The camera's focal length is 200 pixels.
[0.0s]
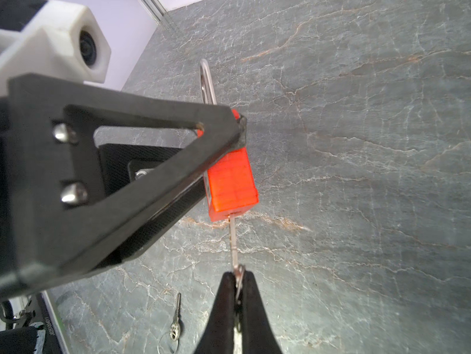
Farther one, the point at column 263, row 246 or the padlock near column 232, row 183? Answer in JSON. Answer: {"result": "point at column 263, row 246"}
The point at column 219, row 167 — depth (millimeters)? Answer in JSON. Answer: {"result_mm": 89}
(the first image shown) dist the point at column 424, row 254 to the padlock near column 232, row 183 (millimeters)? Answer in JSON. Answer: {"result_mm": 171}
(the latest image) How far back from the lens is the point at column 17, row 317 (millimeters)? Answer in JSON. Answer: {"result_mm": 403}
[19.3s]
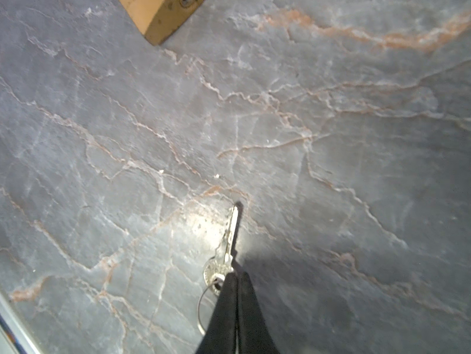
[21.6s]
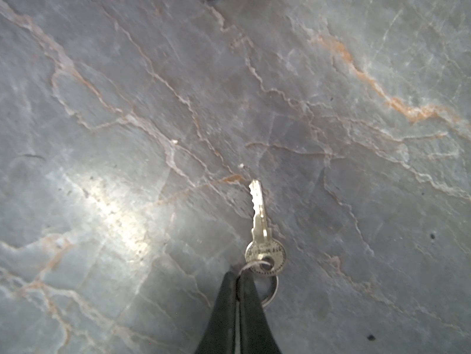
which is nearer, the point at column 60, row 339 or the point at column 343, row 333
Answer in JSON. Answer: {"result": "point at column 60, row 339"}
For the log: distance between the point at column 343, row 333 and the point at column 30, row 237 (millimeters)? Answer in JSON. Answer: {"result_mm": 157}
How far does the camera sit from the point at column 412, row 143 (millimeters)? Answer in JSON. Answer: {"result_mm": 114}
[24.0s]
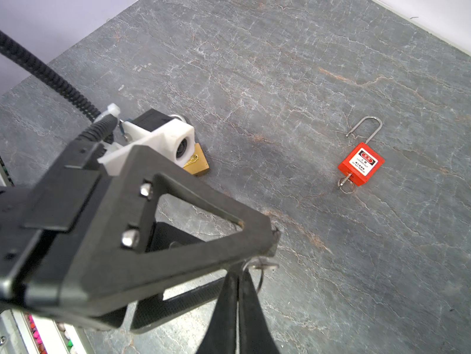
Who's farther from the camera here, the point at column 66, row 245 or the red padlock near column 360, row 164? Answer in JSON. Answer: {"result": "red padlock near column 360, row 164"}
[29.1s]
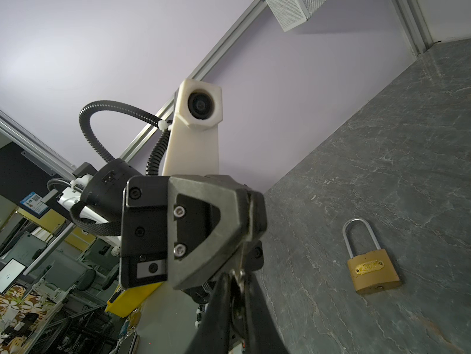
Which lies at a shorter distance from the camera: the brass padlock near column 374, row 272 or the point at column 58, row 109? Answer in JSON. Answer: {"result": "brass padlock near column 374, row 272"}
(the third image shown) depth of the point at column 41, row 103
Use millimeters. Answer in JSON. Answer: {"result_mm": 85}
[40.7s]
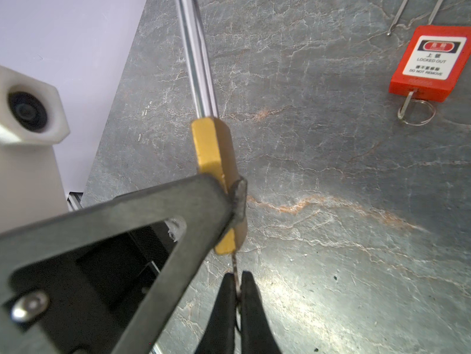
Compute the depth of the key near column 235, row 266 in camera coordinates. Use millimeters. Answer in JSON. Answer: {"result_mm": 93}
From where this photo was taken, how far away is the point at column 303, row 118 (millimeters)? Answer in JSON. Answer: {"result_mm": 217}
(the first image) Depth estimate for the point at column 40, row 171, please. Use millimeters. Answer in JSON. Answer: {"result_mm": 60}
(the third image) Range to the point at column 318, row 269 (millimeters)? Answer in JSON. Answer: {"result_mm": 106}
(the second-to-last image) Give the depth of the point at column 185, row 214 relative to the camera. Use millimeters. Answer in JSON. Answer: {"result_mm": 127}
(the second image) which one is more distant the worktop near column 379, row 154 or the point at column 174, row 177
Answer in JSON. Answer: {"result": "point at column 174, row 177"}
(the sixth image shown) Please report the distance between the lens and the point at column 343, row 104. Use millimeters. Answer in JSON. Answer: {"result_mm": 197}
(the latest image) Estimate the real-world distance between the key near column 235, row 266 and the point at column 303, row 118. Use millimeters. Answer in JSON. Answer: {"result_mm": 176}
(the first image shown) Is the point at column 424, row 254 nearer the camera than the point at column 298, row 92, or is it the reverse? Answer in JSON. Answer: {"result": "point at column 424, row 254"}
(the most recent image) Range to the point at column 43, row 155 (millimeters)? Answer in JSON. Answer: {"result_mm": 110}
